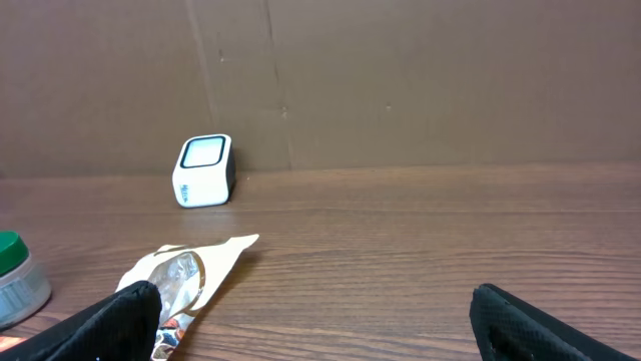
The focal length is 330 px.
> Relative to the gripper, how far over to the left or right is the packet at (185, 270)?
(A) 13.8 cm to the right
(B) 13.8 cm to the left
B
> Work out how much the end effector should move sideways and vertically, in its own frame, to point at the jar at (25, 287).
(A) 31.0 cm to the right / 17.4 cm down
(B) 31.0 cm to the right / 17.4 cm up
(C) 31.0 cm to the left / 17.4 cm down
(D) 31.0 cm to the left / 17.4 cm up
C
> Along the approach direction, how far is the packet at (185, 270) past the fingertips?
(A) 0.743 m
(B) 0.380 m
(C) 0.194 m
C
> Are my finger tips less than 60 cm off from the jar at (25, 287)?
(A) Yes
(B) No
A
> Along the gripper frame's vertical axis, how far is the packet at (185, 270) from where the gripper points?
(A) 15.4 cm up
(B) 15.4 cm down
B
